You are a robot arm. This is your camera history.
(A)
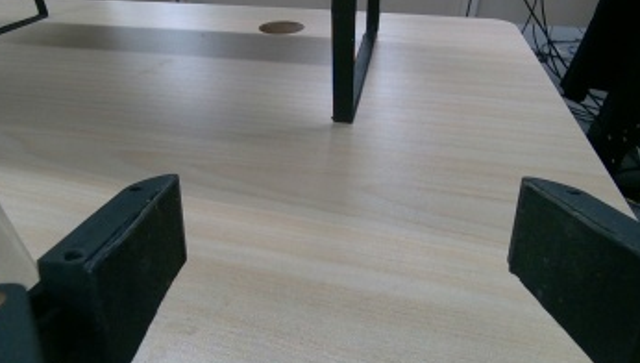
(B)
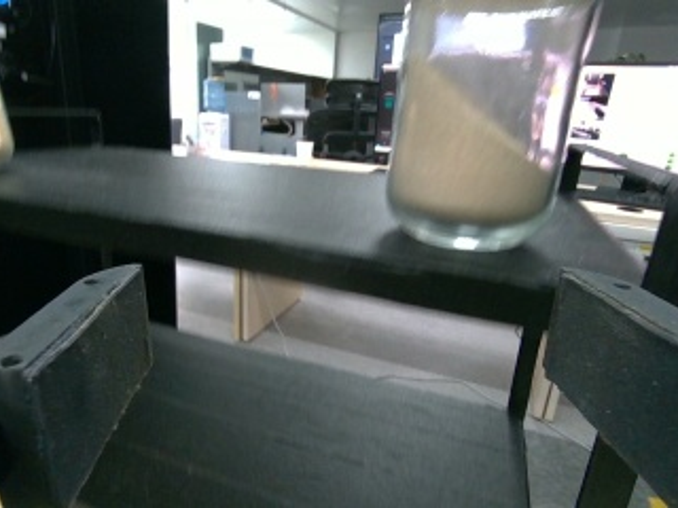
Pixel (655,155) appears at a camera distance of 1697 mm.
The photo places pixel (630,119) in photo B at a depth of 1686 mm.
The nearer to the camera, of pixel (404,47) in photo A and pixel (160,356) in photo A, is pixel (160,356) in photo A.
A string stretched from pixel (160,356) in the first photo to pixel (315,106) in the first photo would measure 236 mm.
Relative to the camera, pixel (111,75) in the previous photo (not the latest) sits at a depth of 396 mm.
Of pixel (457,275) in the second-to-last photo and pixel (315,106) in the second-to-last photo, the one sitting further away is pixel (315,106) in the second-to-last photo.
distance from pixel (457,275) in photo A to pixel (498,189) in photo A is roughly 83 mm
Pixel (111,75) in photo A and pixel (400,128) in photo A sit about 293 mm from each other.
